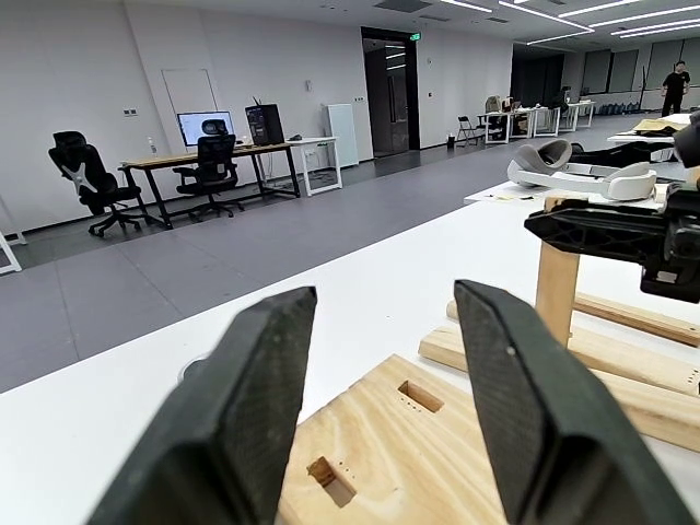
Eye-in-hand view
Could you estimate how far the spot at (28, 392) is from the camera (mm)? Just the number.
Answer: 329
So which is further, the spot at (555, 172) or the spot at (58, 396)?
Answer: spot at (555, 172)
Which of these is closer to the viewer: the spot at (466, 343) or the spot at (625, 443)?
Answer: spot at (625, 443)
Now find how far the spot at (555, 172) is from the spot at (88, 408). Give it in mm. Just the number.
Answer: 982
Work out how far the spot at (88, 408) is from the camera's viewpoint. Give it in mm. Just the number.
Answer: 306
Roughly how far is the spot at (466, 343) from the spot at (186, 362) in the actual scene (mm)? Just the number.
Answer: 359
